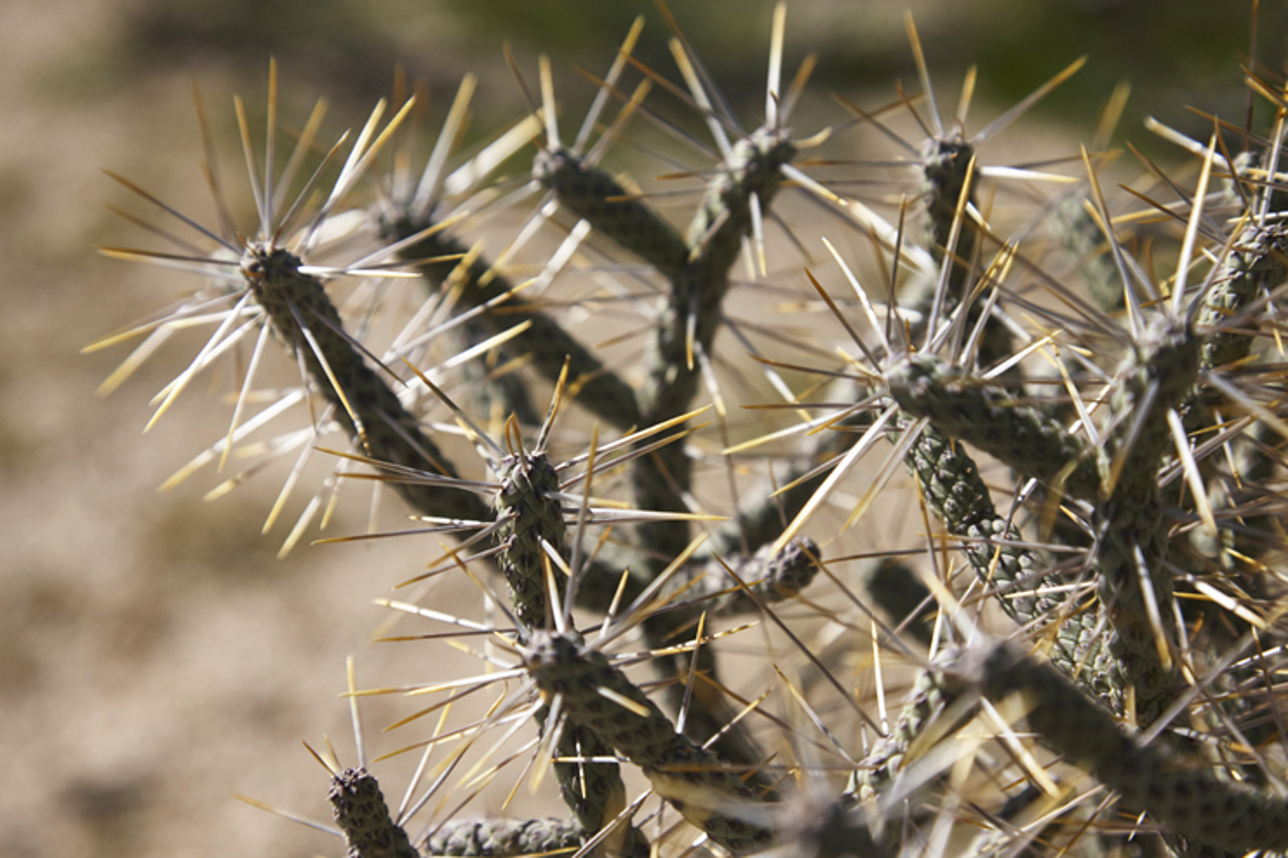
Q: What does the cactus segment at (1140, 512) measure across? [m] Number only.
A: 0.012
